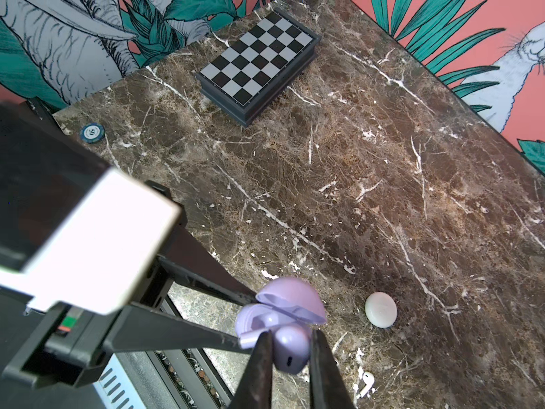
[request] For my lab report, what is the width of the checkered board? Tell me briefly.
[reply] Probably around 11.5 cm.
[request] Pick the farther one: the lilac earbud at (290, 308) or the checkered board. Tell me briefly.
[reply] the checkered board
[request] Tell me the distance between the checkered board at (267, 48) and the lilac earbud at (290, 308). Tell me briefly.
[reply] roughly 49.9 cm
